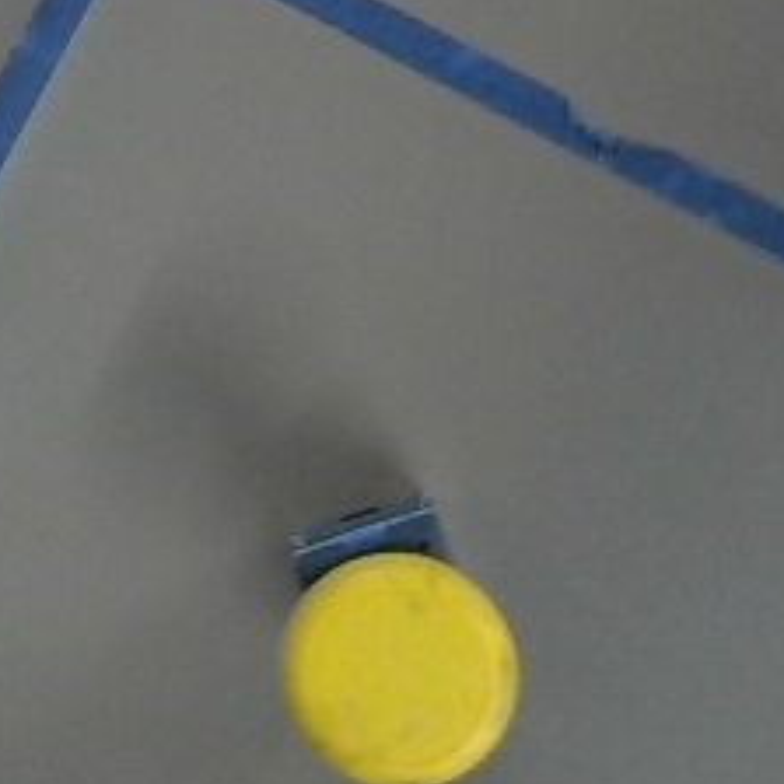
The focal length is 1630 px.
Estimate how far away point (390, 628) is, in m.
0.266
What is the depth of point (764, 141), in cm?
33.7
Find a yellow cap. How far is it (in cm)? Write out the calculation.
Location: (397, 645)
Edges: (285, 672), (516, 672)
Span in the image = 516 − 285 = 231 px
Physical span ≈ 3.8 cm
Distance from the camera = focal length × physical span ÷ span in the image = 1630 × 3.8 ÷ 231 = 26.8 cm
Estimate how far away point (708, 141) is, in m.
0.338
